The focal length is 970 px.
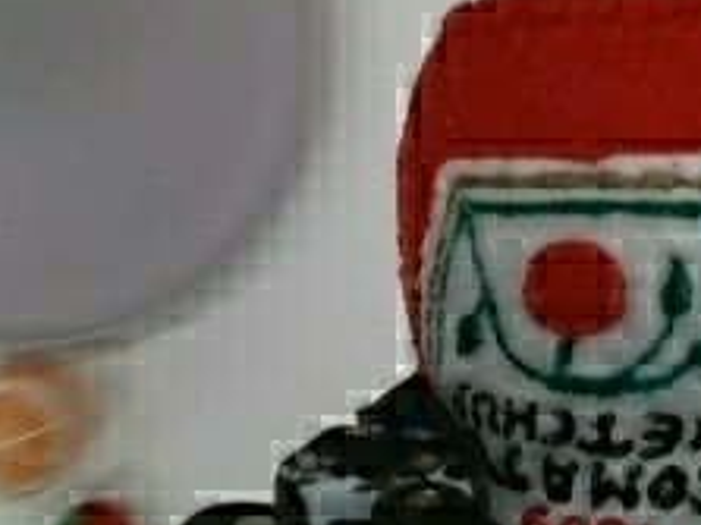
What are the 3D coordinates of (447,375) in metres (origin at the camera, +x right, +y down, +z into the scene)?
(0.013, 0.015, 0.132)

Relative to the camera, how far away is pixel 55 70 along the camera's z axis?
0.431 m

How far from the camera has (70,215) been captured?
0.432 meters

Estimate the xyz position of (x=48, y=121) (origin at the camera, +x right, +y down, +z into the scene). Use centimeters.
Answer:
(-13.1, -6.2, 43.2)

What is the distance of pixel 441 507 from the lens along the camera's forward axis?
4.29 inches

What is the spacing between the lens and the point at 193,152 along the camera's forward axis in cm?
42.8

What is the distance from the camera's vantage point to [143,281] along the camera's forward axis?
429 mm

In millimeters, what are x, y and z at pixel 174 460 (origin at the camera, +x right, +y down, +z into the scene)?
(-75, 84, 424)

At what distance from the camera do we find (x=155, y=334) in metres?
0.429

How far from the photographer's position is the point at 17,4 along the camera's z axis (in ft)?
1.421

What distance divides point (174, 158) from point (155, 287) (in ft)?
0.186

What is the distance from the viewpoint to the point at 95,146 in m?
0.429

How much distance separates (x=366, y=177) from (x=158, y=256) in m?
0.096

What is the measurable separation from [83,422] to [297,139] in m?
0.152

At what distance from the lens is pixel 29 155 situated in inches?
17.09

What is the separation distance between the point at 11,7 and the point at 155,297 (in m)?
0.141
